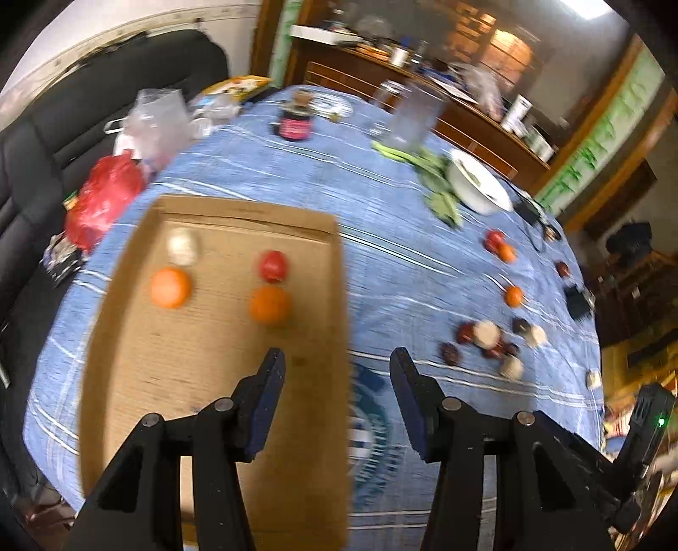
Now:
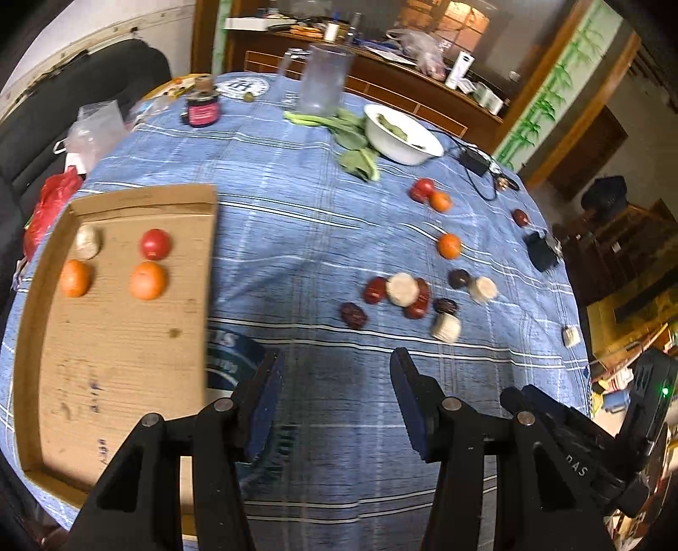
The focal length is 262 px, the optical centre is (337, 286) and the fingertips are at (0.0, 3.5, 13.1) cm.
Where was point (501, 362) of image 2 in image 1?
[542, 398]
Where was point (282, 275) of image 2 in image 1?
[396, 314]
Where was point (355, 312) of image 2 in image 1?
[453, 351]
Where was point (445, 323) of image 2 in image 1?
[510, 363]
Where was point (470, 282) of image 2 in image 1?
[527, 330]
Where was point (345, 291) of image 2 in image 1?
[443, 332]
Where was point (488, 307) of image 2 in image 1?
[536, 351]
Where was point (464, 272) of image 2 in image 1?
[524, 321]
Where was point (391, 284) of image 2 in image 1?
[477, 329]
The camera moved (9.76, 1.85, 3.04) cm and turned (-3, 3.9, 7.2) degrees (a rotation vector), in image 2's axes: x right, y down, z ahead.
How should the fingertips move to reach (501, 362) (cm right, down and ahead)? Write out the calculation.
In image 1: (542, 398)
Lens distortion: too large to triangulate
Estimated depth ≈ 26.6 cm
Right of the camera ≈ 20.2 cm
Down from the camera ≈ 9.4 cm
From the fingertips = (right, down, depth) - fingertips = (20.2, 9.4, 26.6) - (0.0, 3.5, 13.1) = (20.2, 5.9, 13.5) cm
Between the fingers? no
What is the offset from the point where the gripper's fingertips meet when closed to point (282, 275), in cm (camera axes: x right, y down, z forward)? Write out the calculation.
In image 1: (396, 314)
Lens distortion: small
With the camera's turn undone = (396, 314) rotated by (3, -3.9, -7.2) degrees = (380, 294)
Parallax in x = 380 - 282 = 98 px
Pixels from centre = 380 - 337 = 43 px
Depth = (focal length × move right - pixels from centre × move ahead) / parallax = (262 × 9.76 - 43 × 3.04) / 98 = (2557.12 - 130.72) / 98 = 2426.4 / 98 = 24.8 cm
Right of the camera ≈ -5.4 cm
Down from the camera ≈ -1.0 cm
From the fingertips = (right, down, depth) - fingertips = (-5.4, -1.0, 24.8) - (0.0, 3.5, 13.1) = (-5.4, -4.5, 11.7) cm
Between the fingers? no
